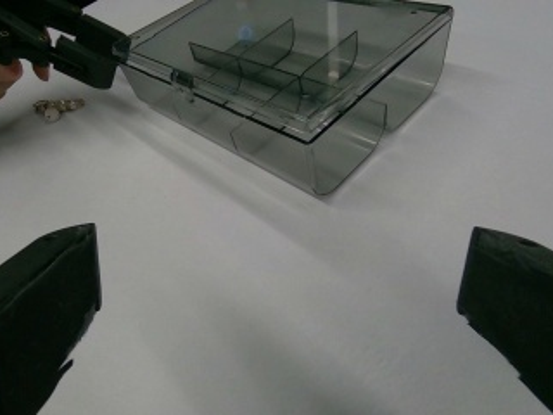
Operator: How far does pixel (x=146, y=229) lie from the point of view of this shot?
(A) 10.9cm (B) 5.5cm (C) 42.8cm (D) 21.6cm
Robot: D
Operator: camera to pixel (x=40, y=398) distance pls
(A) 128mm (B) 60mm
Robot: B
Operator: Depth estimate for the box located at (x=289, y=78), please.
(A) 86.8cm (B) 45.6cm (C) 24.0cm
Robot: C
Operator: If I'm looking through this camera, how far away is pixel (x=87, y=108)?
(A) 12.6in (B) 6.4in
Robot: A
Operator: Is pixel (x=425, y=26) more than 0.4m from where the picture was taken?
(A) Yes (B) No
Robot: B
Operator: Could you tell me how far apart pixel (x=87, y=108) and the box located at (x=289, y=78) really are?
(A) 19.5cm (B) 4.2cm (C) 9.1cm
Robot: A
